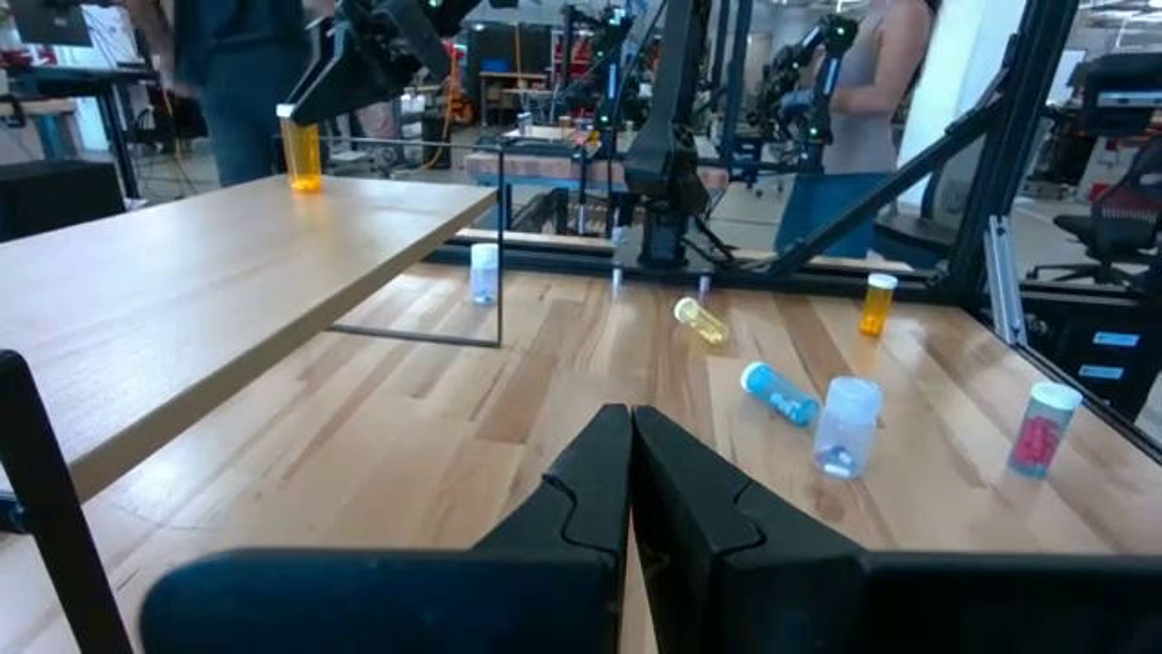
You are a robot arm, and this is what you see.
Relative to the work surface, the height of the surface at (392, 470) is 0.0 centimeters.
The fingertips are 18.2 centimeters off the work surface.
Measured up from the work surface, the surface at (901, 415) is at 0.0 centimeters.
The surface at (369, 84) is 22.3 centimeters above the work surface.
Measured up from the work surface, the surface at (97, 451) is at 14.7 centimeters.
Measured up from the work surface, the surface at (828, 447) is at 1.9 centimeters.
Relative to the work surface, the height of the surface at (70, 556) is 13.6 centimeters.
